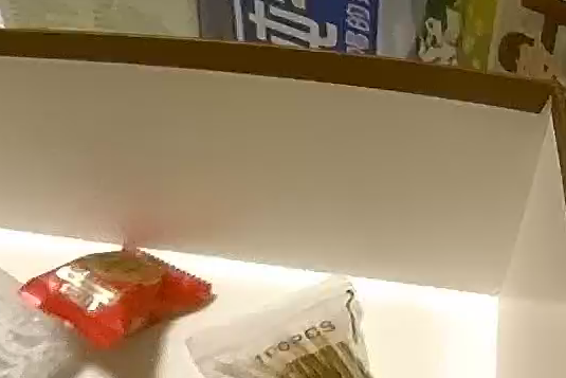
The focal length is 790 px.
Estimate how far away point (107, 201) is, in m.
0.352
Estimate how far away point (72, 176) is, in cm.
34.7
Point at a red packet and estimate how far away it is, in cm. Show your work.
Pixel: (116, 293)
Opposite edges: (99, 253), (134, 332)
Span in the image = √((134 − 99)² + (332 − 253)²) = 86 px
Actual span ≈ 3.6 cm
Distance from the camera = focal length × actual span ÷ span in the image = 790 × 3.6 ÷ 86 = 33.1 cm
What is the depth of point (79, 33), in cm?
29.2
